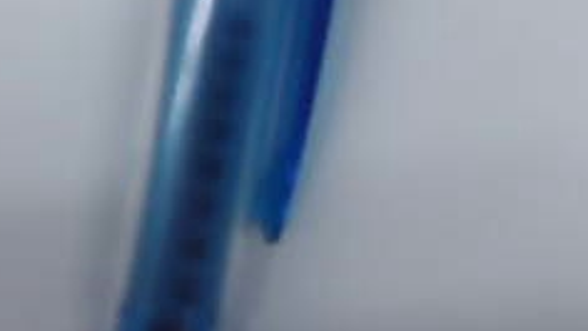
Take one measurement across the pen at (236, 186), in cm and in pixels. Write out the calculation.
Actual size: about 1.6 cm
Edge pixels: (147, 172), (294, 196)
Apparent size = sqrt((294 - 147)^2 + (196 - 172)^2) = 149 px
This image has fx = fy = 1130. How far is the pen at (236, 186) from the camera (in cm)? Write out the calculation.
Distance from the camera = focal length * actual size / apparent size = 1130 * 1.6 / 149 = 12.1 cm
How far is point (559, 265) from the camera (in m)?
0.126
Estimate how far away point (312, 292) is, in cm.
12.9
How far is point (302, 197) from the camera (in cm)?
12.7
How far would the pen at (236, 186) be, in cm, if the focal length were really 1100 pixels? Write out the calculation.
Distance from the camera = focal length * actual size / apparent size = 1100 * 1.6 / 149 = 11.8 cm
